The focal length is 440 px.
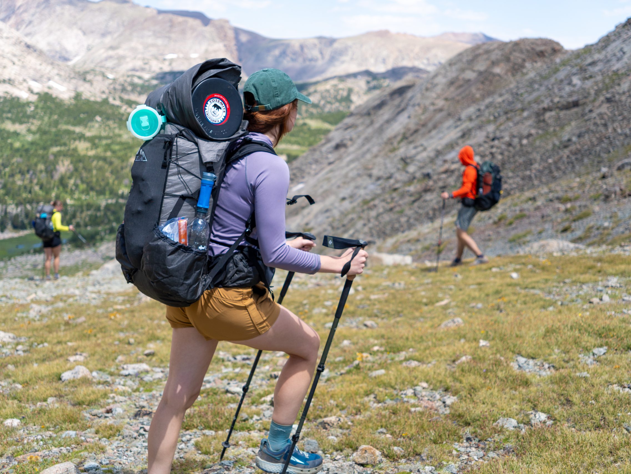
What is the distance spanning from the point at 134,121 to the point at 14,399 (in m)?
5.99

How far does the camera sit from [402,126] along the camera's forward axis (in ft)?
188

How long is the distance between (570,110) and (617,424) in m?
37.9

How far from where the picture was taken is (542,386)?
609 cm

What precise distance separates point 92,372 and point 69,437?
292 cm

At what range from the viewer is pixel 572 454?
4417mm

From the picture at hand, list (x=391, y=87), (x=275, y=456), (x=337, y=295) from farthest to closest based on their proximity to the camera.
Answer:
(x=391, y=87) → (x=337, y=295) → (x=275, y=456)

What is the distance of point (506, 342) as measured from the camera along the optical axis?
785 cm

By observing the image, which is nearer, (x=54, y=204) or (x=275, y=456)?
(x=275, y=456)

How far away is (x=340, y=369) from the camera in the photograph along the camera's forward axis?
8.25 meters

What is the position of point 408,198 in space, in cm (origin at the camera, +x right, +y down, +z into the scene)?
(858, -358, 4042)

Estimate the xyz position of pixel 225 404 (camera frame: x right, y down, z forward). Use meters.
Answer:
(-1.43, 2.64, 6.96)

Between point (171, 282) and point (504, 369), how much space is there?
565 centimetres

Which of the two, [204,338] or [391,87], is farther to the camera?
[391,87]

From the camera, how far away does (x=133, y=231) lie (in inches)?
131

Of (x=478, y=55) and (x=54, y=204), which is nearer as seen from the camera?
(x=54, y=204)

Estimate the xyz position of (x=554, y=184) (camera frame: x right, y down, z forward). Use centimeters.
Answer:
(1580, -345, 2893)

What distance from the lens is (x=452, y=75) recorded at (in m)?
57.0

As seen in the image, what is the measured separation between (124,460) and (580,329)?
7.44 m

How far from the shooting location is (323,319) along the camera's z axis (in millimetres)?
12381

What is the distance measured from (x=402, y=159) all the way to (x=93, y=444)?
150ft

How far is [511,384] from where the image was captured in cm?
636

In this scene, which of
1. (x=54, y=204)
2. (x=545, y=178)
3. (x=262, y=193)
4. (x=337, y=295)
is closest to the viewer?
(x=262, y=193)
